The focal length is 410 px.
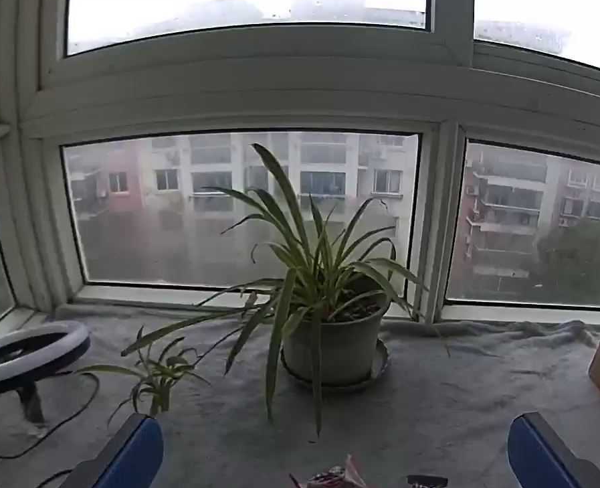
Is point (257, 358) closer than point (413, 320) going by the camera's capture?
Yes

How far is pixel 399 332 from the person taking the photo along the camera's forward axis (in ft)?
2.05

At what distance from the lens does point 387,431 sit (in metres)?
0.43

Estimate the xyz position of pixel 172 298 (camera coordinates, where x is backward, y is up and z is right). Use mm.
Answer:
(-707, -92, -227)

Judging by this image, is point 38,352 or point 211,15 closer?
point 38,352

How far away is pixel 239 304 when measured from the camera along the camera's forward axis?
2.267 feet

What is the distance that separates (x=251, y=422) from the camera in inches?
17.83

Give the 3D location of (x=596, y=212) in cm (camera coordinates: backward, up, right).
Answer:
(-57.7, 7.1, 50.4)

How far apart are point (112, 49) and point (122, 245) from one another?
1.162 feet

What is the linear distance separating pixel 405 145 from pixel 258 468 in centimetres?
47.9

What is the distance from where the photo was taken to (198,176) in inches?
25.80

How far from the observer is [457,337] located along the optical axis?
0.61 meters

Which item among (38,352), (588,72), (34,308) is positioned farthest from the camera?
(34,308)

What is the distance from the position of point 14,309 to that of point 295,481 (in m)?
0.64

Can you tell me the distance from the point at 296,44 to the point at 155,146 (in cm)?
28.9

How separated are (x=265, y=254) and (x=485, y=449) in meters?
0.45

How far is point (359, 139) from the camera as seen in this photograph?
1.965ft

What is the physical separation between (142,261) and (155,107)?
30.0cm

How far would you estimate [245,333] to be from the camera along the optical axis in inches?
17.18

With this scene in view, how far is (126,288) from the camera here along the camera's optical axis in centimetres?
73.9

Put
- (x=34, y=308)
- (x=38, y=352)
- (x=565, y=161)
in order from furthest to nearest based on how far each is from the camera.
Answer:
(x=34, y=308) > (x=565, y=161) > (x=38, y=352)

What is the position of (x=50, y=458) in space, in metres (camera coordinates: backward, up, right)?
(-0.376, -0.239, -0.306)
